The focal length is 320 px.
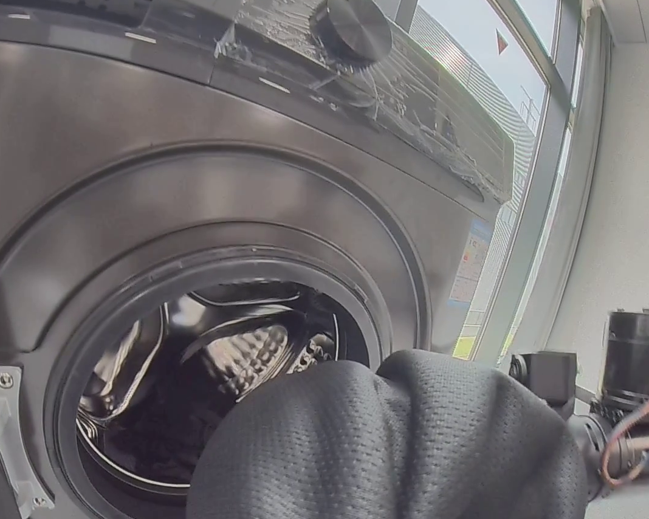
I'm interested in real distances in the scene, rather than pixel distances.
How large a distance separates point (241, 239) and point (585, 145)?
2498 millimetres

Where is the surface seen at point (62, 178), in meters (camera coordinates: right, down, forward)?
(-0.137, -0.047, 0.138)

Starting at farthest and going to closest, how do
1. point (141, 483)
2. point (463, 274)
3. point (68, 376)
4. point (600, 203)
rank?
1. point (600, 203)
2. point (463, 274)
3. point (141, 483)
4. point (68, 376)

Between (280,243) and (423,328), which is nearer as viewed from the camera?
(280,243)

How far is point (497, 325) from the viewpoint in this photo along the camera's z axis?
177.2 cm

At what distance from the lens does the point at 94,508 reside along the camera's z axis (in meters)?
0.176

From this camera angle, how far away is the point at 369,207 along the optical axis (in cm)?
25.7

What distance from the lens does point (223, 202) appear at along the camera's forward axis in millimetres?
196

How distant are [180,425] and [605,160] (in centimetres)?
266.5

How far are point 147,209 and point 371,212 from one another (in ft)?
0.543

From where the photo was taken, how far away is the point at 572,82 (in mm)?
1610

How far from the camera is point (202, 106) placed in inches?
6.63

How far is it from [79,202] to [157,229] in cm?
4.7

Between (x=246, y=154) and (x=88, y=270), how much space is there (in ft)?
0.382

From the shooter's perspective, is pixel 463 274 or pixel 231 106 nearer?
pixel 231 106

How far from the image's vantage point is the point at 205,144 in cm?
17.7

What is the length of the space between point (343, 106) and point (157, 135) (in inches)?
4.81

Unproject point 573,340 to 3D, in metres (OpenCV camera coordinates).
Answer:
(1.717, 0.505, 1.748)

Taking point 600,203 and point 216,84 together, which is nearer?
point 216,84

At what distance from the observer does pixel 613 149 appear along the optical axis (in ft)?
5.367

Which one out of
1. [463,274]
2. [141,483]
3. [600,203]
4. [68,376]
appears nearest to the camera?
[68,376]

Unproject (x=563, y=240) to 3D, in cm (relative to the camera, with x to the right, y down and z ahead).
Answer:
(158.3, -17.5, 179.5)

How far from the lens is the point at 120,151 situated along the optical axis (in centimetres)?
15.2
